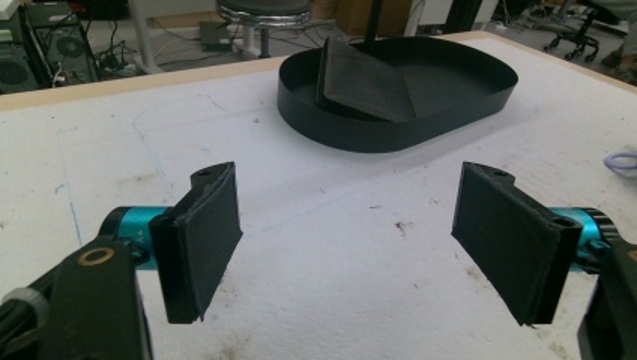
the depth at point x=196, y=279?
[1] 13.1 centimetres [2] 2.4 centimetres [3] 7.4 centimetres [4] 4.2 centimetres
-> [3]
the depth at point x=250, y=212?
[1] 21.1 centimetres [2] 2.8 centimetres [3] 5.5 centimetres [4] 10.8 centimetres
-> [1]
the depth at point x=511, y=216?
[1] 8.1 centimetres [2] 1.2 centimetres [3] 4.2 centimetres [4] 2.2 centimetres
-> [1]
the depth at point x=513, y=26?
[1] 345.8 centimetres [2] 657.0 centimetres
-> [1]
